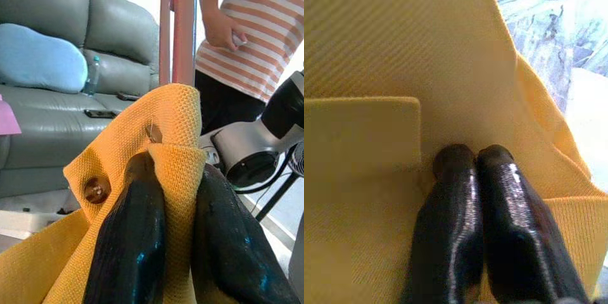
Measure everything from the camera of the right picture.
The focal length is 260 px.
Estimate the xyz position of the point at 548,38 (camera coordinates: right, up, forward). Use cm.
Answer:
(41.0, 50.6, 109.9)

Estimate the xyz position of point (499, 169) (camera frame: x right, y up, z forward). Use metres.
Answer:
(0.013, -0.005, 0.072)

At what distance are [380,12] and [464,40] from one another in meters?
0.027

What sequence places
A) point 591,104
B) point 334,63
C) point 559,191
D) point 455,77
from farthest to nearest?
point 591,104, point 559,191, point 455,77, point 334,63

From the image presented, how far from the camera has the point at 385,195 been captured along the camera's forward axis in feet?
0.278

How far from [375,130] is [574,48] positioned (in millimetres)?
1117

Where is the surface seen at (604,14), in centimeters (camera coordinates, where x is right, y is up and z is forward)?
(60.6, 56.2, 98.9)

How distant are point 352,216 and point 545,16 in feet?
4.501

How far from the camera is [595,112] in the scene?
80.5cm

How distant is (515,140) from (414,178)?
0.049 meters

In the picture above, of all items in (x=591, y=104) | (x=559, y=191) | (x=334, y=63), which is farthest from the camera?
(x=591, y=104)

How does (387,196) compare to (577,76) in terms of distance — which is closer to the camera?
(387,196)

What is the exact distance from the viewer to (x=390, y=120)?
0.253 ft

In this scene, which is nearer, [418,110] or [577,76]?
[418,110]

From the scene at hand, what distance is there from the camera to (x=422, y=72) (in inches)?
3.06

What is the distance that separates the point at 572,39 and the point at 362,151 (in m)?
1.165

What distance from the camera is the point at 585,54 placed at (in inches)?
37.09

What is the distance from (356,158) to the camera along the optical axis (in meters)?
0.076

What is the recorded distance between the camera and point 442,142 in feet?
0.300

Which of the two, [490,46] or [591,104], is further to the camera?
[591,104]

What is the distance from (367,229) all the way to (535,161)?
7.4 cm

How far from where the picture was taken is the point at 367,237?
3.29 inches

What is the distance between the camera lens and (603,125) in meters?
0.770
